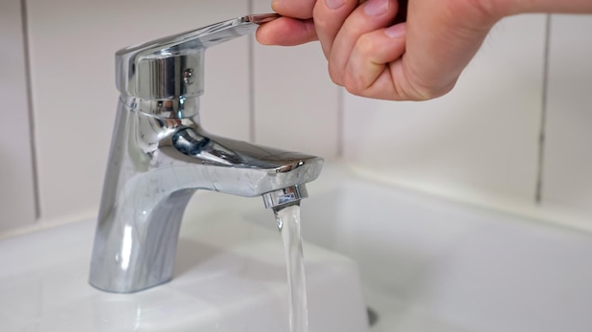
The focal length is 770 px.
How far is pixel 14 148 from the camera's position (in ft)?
1.71

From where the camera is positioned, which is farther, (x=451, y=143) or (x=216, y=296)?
(x=451, y=143)

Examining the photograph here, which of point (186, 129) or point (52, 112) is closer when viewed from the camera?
point (186, 129)

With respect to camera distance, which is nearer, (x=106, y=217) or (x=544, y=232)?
(x=106, y=217)

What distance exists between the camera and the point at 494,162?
0.64 metres

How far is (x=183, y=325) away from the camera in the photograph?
445 millimetres

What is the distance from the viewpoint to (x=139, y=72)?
426 mm

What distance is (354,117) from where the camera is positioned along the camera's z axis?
730 mm

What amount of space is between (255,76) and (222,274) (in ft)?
0.68

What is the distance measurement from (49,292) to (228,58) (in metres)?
0.25

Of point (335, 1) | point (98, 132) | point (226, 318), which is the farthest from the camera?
point (98, 132)

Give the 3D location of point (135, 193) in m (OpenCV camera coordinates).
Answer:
(-0.09, 0.02, 0.45)

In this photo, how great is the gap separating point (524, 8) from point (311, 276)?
252 mm

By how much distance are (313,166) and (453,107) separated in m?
0.29

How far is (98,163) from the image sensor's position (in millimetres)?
570

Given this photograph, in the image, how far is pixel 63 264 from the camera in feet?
1.68

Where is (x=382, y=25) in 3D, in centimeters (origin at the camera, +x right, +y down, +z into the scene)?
(4, -7, 38)

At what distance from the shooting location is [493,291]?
0.60m

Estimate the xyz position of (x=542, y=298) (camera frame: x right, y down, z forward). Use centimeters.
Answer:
(18, 10, 58)

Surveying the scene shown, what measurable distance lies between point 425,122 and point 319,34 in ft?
0.94

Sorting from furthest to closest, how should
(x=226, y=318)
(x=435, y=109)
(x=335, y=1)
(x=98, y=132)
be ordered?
1. (x=435, y=109)
2. (x=98, y=132)
3. (x=226, y=318)
4. (x=335, y=1)

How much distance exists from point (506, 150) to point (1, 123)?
15.1 inches

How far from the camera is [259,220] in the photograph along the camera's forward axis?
2.07 feet
